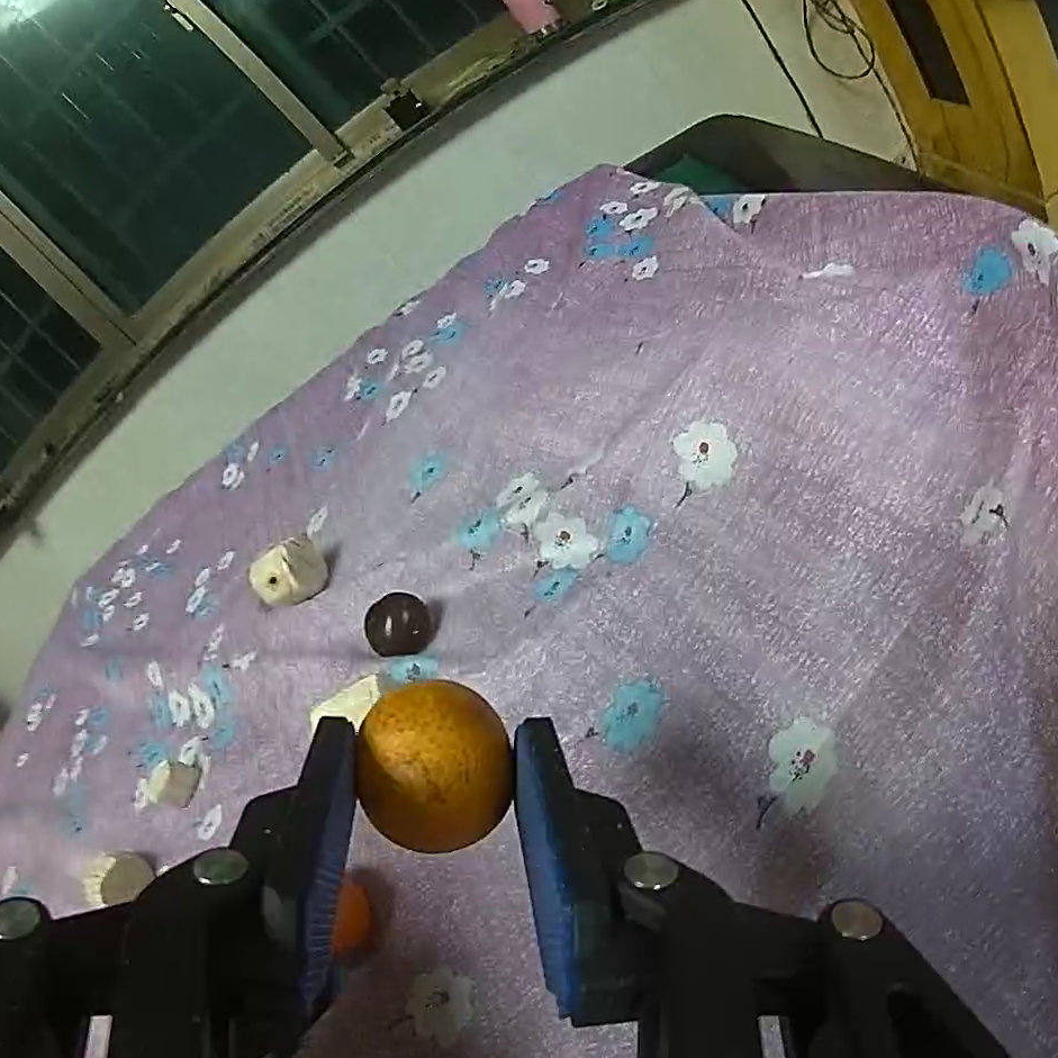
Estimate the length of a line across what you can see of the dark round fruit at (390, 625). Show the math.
Real size ≈ 2.8 cm
Edges: (365, 630), (432, 619)
Apparent size = √((432 - 365)² + (630 - 619)²) = 68 px
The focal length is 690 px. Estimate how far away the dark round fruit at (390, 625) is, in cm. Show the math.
Depth = focal length × real size / apparent size = 690 × 2.8 / 68 = 28.4 cm
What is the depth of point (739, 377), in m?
0.21
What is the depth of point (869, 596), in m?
0.15
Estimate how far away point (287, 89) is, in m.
1.01
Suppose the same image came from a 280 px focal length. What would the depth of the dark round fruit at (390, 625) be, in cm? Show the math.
Depth = focal length × real size / apparent size = 280 × 2.8 / 68 = 11.5 cm
